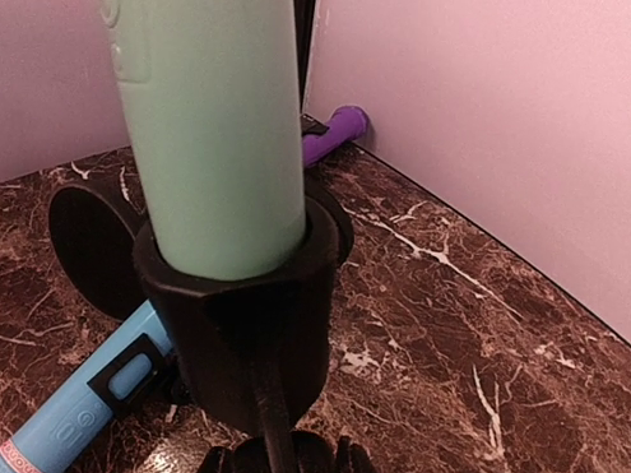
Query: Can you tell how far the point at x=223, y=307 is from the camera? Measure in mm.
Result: approx. 75 millimeters
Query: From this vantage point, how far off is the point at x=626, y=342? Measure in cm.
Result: approx. 38.8 centimeters
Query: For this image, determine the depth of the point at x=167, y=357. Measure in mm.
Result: approx. 242 millimeters
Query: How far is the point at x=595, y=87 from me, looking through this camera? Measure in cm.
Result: approx. 35.1 centimeters
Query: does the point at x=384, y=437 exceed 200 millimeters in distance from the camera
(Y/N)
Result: Y
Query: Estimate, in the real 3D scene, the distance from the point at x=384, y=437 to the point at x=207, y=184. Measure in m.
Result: approx. 0.248 meters
